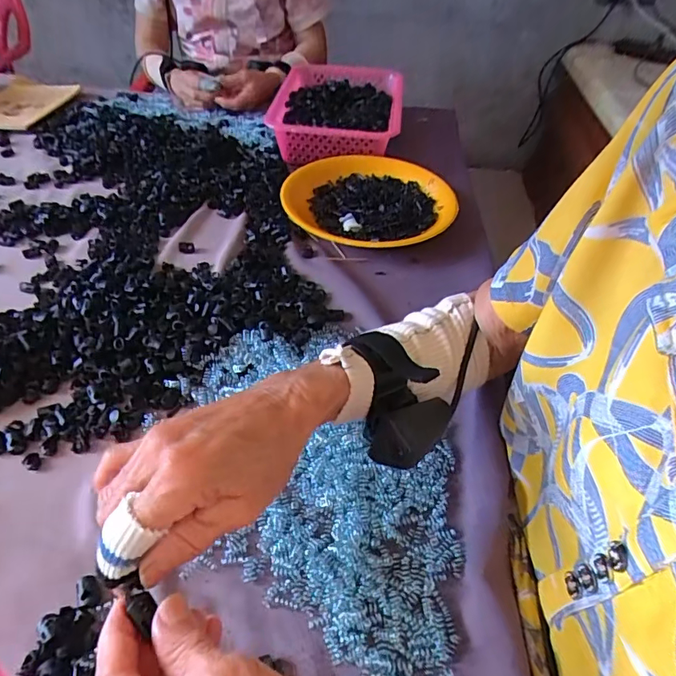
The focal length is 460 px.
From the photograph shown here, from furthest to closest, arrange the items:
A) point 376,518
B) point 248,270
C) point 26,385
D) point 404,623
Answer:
point 248,270
point 26,385
point 376,518
point 404,623

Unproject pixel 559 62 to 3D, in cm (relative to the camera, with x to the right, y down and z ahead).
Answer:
(74.3, -92.3, 155.2)

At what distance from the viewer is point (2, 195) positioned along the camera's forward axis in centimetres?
69.9

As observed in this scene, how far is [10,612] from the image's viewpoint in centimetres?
32.2

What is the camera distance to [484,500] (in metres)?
0.362

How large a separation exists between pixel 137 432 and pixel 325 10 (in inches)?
42.49

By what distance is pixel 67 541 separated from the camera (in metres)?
0.354

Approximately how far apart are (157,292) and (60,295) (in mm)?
115

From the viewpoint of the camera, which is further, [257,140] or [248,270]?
[257,140]

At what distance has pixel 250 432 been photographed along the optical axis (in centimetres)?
23.2

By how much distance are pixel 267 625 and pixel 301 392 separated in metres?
0.182

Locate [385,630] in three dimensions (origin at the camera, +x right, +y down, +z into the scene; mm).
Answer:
(33, 201, 319)

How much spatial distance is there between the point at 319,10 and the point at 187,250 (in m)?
0.792

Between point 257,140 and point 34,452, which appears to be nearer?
point 34,452

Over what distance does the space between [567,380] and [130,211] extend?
60.1 cm

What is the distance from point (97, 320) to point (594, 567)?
47.2 centimetres

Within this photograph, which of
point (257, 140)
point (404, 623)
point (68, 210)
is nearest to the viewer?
point (404, 623)

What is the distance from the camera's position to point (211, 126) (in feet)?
2.878

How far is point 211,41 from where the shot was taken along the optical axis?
0.986 m

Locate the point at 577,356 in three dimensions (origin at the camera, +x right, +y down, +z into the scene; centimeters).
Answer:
(15.1, 1.2, 29.1)

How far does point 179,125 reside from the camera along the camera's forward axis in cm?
87.9

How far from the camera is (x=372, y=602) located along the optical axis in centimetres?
32.8

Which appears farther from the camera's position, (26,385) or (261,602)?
(26,385)
